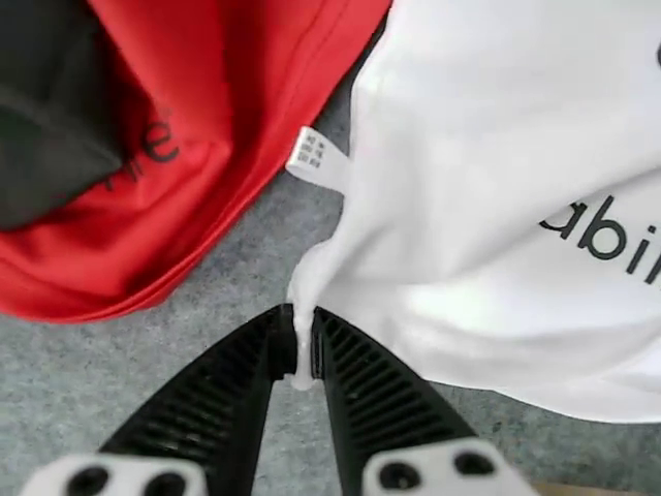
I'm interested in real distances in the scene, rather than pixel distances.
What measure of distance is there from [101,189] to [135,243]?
22mm

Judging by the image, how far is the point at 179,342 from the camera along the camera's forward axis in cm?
18.2

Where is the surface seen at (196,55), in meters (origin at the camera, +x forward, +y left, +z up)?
(0.129, 0.033, 0.051)

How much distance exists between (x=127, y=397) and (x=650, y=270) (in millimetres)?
195

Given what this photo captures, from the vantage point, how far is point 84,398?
0.637 feet

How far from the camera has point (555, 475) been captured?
7.31 inches

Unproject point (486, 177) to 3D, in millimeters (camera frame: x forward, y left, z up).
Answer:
(143, -51, 20)

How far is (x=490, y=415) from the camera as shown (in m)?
0.179

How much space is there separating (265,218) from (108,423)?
114 mm

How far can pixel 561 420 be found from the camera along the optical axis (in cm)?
17.7

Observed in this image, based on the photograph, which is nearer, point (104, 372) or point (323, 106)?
point (323, 106)

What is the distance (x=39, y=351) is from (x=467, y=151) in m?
0.177

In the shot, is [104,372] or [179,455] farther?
[104,372]

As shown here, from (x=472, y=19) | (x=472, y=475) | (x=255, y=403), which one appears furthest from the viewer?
(x=472, y=19)

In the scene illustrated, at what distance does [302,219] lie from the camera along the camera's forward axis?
0.528ft

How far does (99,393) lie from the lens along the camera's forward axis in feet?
0.632

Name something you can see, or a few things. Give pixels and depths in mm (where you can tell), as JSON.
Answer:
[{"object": "small care label", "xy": [312, 155]}, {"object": "white shirt", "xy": [496, 176], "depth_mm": 142}]

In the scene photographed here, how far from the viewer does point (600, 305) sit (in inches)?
5.94
